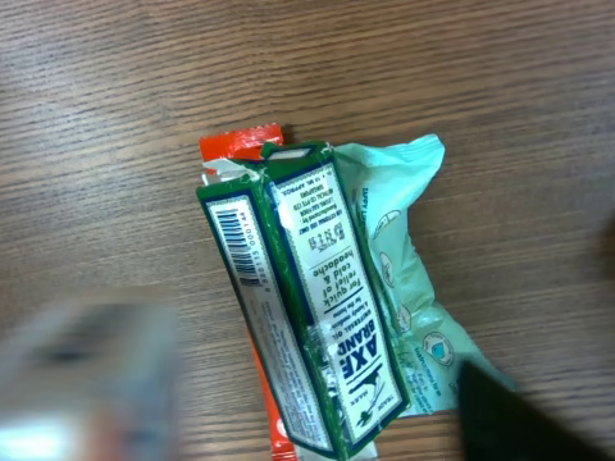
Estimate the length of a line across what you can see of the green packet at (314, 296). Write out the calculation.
Actual size: about 4.4 cm
Endpoints: (246, 322), (377, 273)
Size in the image = sqrt((377 - 246)^2 + (322 - 273)^2) = 140 px
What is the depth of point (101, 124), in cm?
17.5
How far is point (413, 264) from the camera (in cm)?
16.1
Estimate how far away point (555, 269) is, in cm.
18.2
